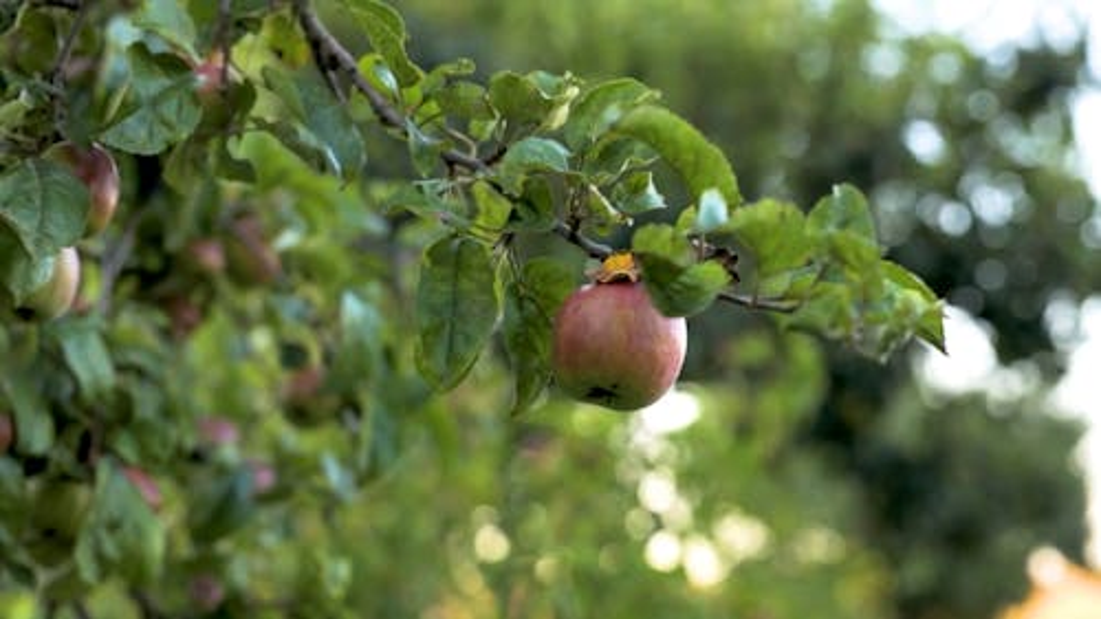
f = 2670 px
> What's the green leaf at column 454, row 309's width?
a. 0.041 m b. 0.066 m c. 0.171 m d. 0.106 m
a
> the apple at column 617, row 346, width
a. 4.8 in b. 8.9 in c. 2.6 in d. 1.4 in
c
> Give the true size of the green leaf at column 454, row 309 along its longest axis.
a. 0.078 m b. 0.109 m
a
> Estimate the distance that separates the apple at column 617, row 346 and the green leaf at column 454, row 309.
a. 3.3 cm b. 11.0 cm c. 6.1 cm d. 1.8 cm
b
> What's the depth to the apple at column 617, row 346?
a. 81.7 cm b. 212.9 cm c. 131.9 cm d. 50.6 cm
c
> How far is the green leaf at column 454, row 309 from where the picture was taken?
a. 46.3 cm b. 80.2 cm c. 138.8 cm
c
